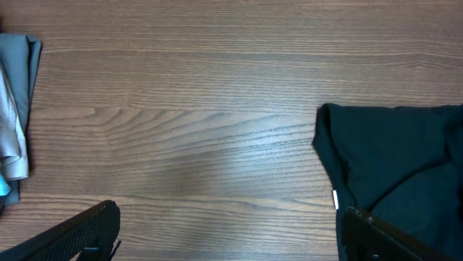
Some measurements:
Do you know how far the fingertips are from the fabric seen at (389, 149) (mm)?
315

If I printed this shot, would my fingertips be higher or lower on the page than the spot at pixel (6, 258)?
higher

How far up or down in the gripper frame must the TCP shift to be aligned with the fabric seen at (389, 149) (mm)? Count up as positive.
-93

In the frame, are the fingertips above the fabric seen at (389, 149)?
no

